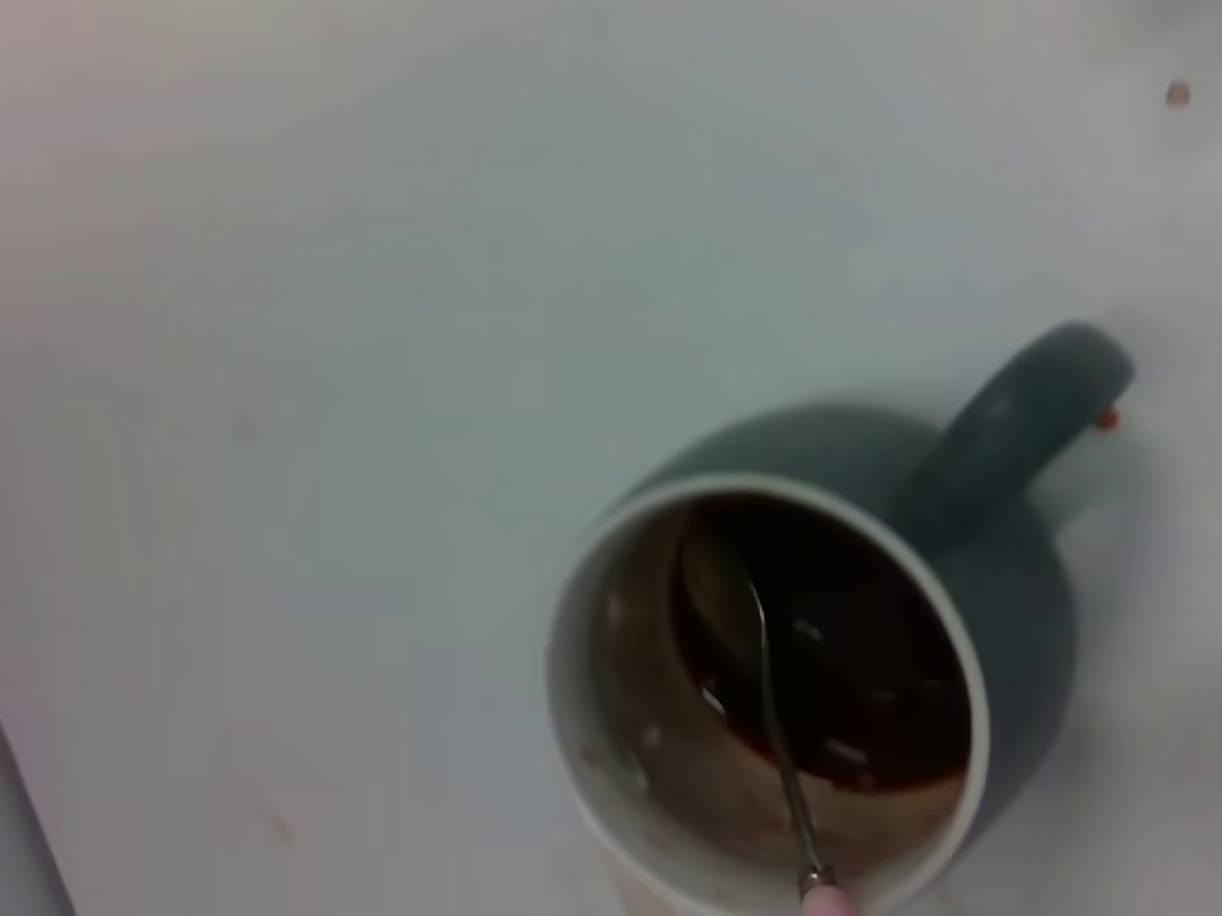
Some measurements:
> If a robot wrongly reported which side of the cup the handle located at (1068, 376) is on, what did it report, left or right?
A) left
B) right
A)
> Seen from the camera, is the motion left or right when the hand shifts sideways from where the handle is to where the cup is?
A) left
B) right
A)
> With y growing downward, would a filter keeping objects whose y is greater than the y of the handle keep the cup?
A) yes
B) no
A)
